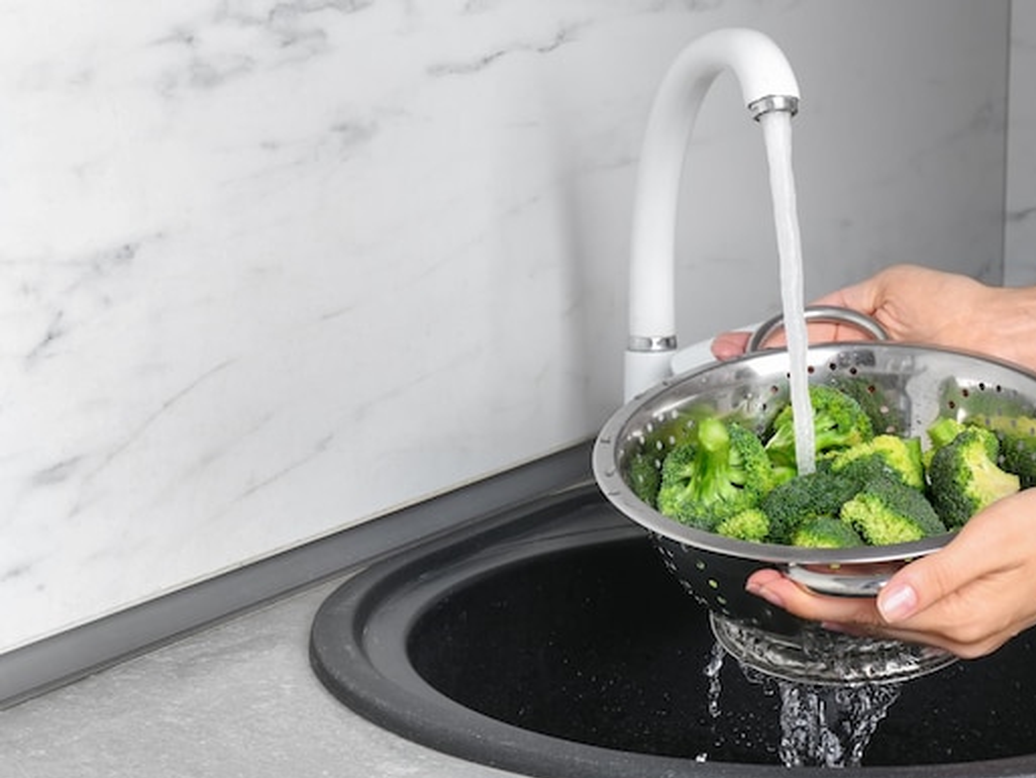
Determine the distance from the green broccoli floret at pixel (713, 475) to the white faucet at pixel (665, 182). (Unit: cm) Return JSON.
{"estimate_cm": 23}
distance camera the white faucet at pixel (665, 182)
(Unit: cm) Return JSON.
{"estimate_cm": 147}
